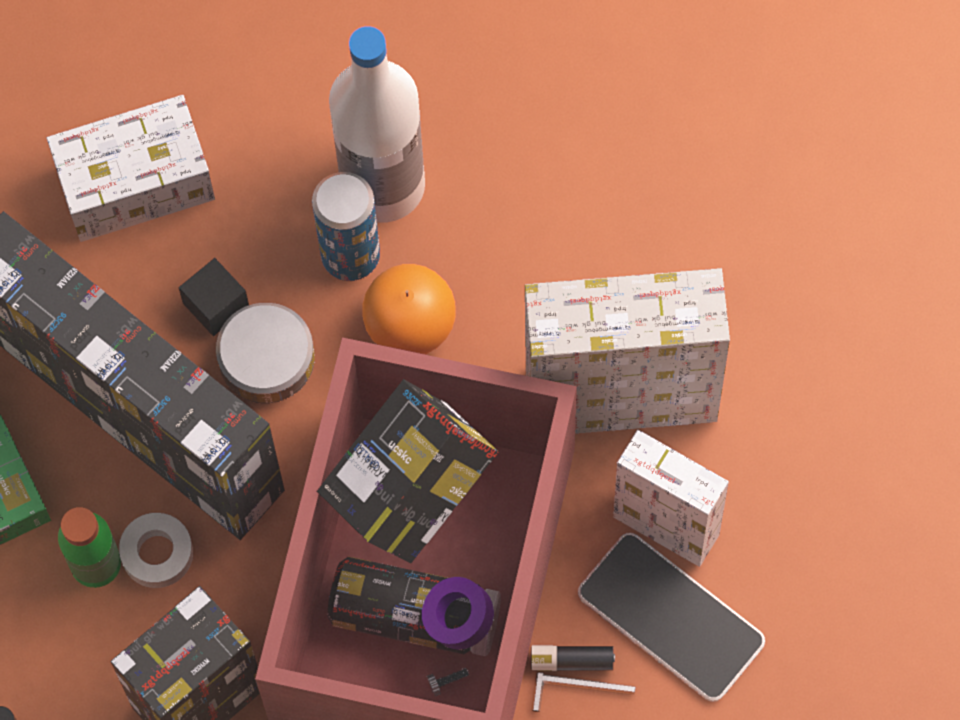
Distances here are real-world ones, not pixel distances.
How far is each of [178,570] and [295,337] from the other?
23.0cm

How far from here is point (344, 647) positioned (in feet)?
9.690

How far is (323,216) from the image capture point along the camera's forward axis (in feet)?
9.667

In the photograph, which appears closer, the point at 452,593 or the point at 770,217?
the point at 452,593

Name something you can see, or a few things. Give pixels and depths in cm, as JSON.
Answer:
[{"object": "bolt", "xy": [445, 680], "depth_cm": 293.0}]

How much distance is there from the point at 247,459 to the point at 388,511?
141 millimetres

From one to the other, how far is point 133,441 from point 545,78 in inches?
20.17

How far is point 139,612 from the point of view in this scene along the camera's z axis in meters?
2.970

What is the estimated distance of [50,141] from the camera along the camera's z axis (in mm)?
3045

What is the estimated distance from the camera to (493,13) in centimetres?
315.5

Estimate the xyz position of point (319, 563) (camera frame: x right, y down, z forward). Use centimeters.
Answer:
(-13.7, 17.3, 292.7)

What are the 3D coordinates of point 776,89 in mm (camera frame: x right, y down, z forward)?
(269, -246, 3125)

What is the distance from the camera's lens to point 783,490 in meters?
2.997

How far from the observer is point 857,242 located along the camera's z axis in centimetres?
307.4

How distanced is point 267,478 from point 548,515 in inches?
10.15

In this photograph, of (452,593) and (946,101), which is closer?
(452,593)

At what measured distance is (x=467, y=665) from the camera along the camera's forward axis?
294.7 cm
